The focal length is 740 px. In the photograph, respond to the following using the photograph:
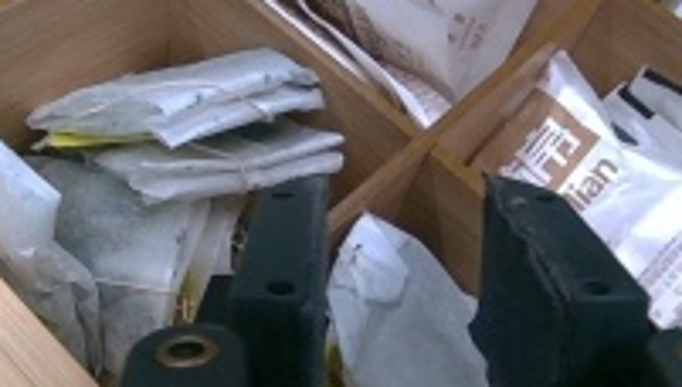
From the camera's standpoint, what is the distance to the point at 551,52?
0.534ft

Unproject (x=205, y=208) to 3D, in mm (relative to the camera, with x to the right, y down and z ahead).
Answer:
(-25, 3, 134)

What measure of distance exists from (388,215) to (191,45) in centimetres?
6.3

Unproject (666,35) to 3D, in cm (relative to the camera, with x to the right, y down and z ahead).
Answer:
(7.3, -3.5, 16.4)

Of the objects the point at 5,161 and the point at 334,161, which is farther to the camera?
the point at 334,161

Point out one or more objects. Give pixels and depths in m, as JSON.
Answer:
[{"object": "white sachet", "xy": [408, 375], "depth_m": 0.106}]

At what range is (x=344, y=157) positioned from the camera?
5.67 inches

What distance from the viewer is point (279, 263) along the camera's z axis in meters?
0.079

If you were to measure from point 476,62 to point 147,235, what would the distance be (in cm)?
10.4

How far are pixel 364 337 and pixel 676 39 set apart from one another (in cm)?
10.5

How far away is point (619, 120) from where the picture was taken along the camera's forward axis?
0.175m

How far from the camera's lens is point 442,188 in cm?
13.5

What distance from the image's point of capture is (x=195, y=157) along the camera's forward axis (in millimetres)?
124

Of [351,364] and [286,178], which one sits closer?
[351,364]

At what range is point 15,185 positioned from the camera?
0.114 m

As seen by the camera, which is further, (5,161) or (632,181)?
(632,181)

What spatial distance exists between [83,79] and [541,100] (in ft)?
0.328

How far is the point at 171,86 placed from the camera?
11.6cm
